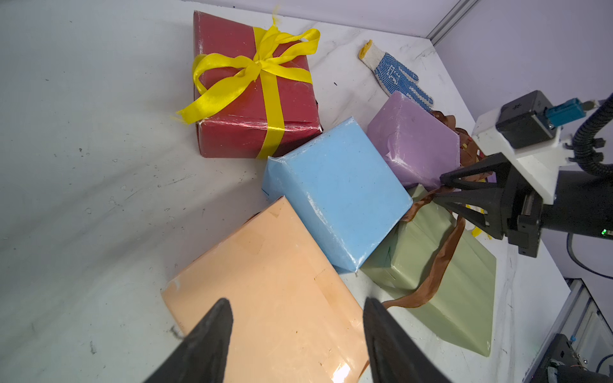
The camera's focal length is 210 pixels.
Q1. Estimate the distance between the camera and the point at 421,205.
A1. 28.4cm

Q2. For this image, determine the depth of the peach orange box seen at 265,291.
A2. 18.4cm

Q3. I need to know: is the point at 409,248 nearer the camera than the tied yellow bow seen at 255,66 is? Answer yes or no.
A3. no

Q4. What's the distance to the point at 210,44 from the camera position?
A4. 22.7cm

